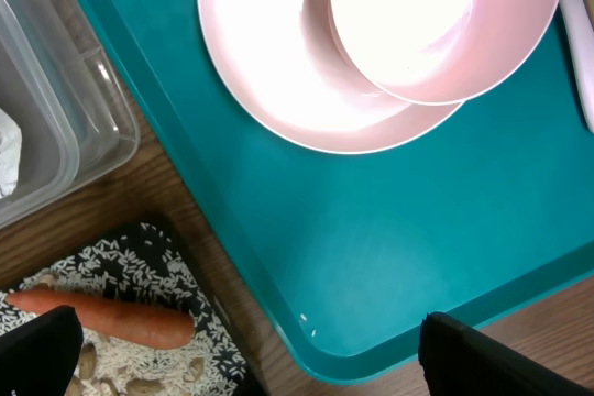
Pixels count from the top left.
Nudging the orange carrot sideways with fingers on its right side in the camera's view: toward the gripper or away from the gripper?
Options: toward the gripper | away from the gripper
away from the gripper
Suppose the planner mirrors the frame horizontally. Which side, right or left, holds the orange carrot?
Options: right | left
right
